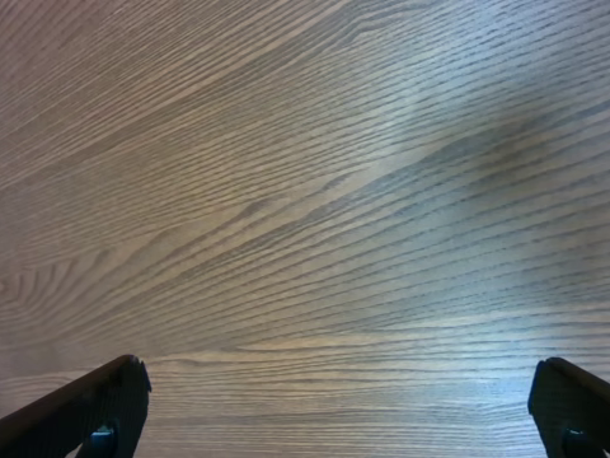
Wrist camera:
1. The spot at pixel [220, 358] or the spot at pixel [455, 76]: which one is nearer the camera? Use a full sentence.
Looking at the spot at pixel [220, 358] and the spot at pixel [455, 76], the camera sits closer to the spot at pixel [455, 76].
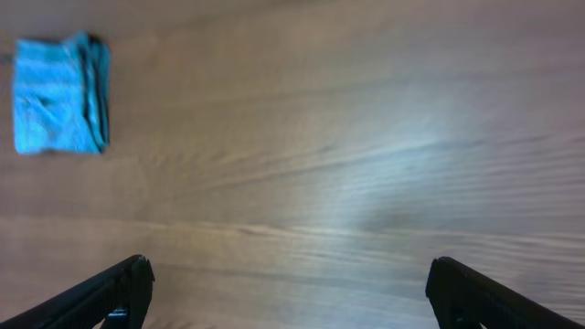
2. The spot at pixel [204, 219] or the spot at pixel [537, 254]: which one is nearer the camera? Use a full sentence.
Looking at the spot at pixel [204, 219] and the spot at pixel [537, 254], the camera sits closer to the spot at pixel [537, 254].
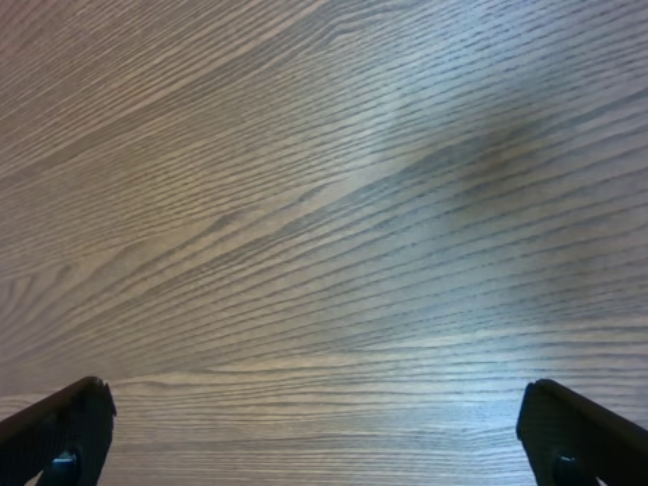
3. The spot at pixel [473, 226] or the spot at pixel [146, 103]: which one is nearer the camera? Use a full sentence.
Looking at the spot at pixel [473, 226] and the spot at pixel [146, 103], the camera sits closer to the spot at pixel [473, 226].
